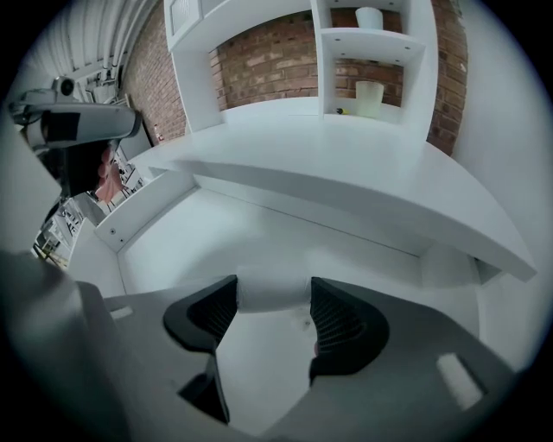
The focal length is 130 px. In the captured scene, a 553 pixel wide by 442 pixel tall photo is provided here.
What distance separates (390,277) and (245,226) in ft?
0.737

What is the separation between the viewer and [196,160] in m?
0.104

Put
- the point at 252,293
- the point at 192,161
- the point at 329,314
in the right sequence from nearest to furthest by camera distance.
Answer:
the point at 329,314, the point at 252,293, the point at 192,161

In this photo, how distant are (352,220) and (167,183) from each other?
0.403 meters

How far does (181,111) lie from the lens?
2.931 ft

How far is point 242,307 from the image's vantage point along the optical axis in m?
0.087

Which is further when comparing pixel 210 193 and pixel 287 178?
pixel 210 193

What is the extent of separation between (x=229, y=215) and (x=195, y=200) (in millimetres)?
123

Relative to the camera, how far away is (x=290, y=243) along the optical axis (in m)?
0.183

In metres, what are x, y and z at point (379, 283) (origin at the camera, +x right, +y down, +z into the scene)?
(0.126, 0.082, 0.126)

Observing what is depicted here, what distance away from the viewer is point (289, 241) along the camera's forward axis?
7.33 inches

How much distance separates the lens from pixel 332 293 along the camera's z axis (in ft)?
0.215

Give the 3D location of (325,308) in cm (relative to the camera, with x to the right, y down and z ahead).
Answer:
(3.1, 5.9, 7.1)

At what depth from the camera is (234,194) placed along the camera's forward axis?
0.891ft

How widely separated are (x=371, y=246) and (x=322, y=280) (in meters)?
0.134

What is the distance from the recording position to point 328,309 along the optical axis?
67 mm

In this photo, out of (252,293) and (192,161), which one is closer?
(252,293)
